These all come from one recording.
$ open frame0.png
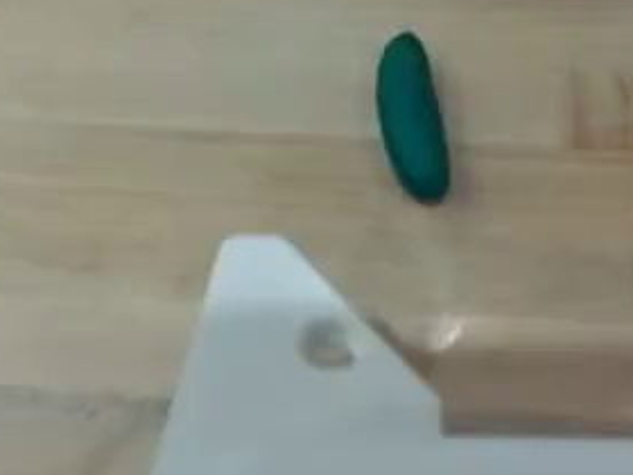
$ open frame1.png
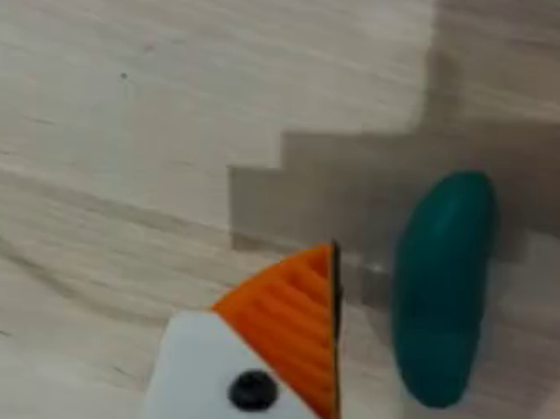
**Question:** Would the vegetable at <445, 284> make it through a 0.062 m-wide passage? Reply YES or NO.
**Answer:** YES

